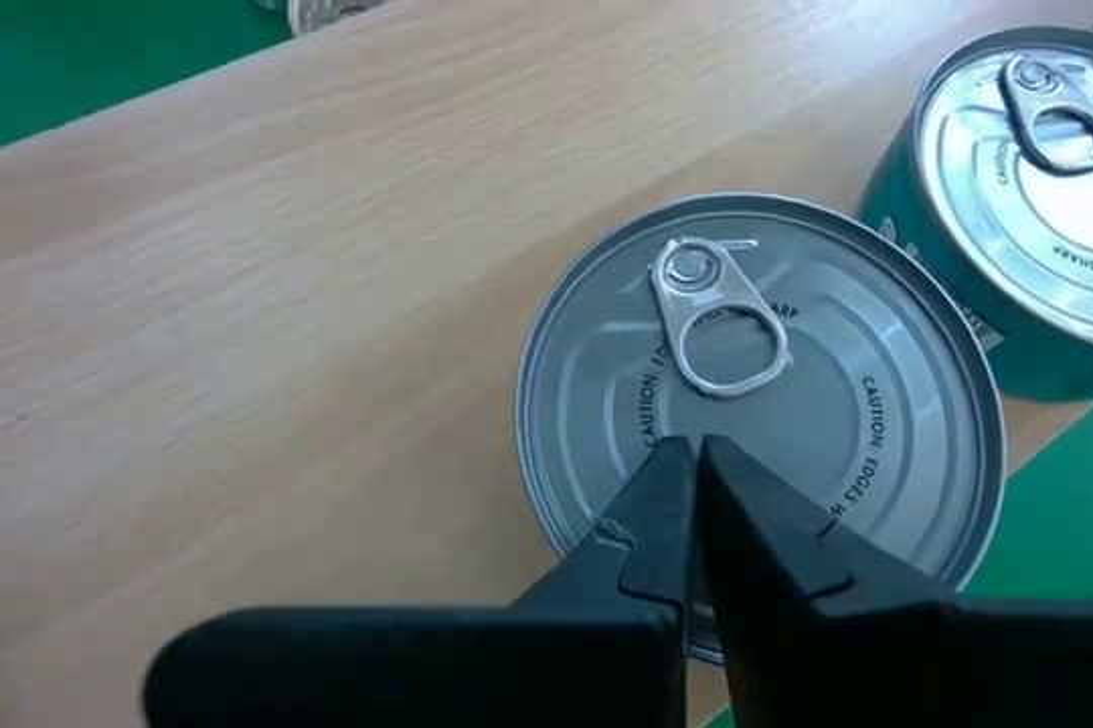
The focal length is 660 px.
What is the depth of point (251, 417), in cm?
13.7
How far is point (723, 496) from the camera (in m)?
0.086
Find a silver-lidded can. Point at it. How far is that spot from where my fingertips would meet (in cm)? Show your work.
Where the fingertips would meet: at (707, 472), depth ≈ 10.9 cm
Silver-lidded can: at (853, 397), depth ≈ 11.6 cm
Ahead = object depth − fingertip depth = 11.6 − 10.9 = 0.7 cm
Right of the fingertips ≈ 2.6 cm
Down from the fingertips ≈ -1.2 cm
Distance = √(ahead² + right² + down²) = √(0.7² + 2.6² + (-1.2)²) = 2.9 cm
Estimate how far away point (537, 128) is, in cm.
17.0
